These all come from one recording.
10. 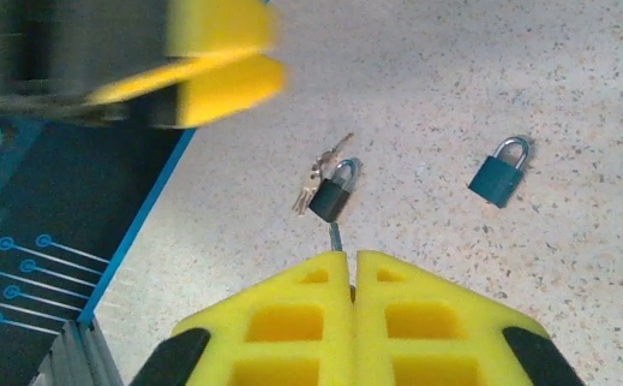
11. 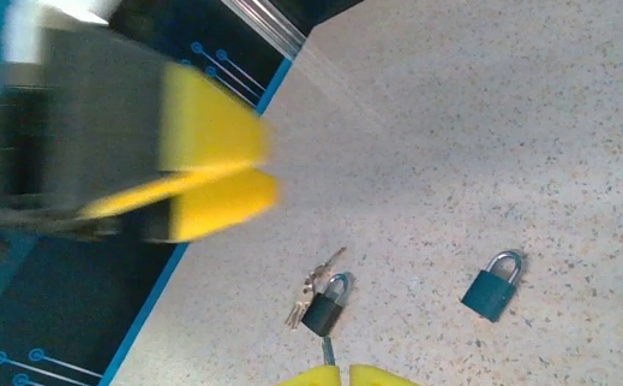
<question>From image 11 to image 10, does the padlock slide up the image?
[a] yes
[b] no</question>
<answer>a</answer>
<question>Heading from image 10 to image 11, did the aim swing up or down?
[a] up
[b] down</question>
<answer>a</answer>
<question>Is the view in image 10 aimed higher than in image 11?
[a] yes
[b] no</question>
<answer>b</answer>
